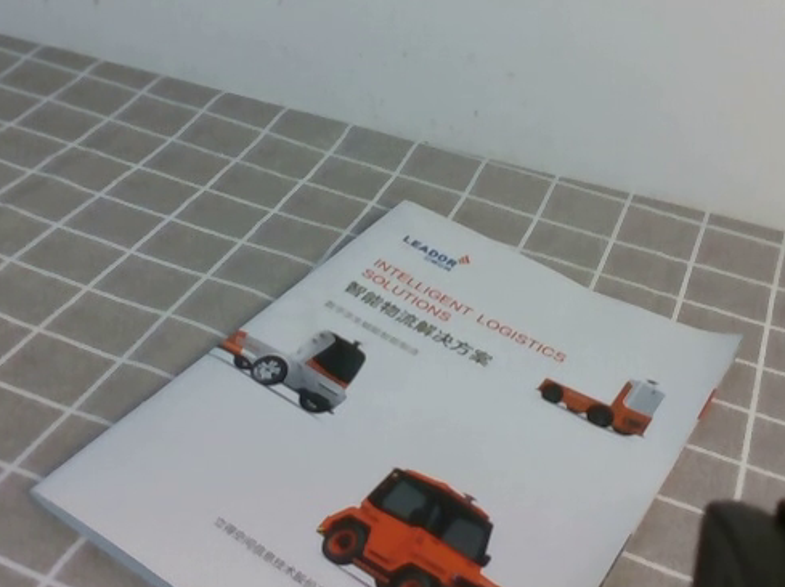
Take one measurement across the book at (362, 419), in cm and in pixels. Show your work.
True size ≈ 21.9 cm
Opposite edges: (224, 338), (611, 565)
Apparent size = √((611 − 224)² + (565 − 338)²) = 449 px
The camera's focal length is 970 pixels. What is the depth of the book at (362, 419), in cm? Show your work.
Distance = focal length × true size / apparent size = 970 × 21.9 / 449 = 47.3 cm
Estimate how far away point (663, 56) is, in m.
0.596
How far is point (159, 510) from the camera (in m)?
0.413
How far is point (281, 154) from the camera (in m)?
0.664
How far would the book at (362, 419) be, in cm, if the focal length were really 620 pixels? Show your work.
Distance = focal length × true size / apparent size = 620 × 21.9 / 449 = 30.2 cm
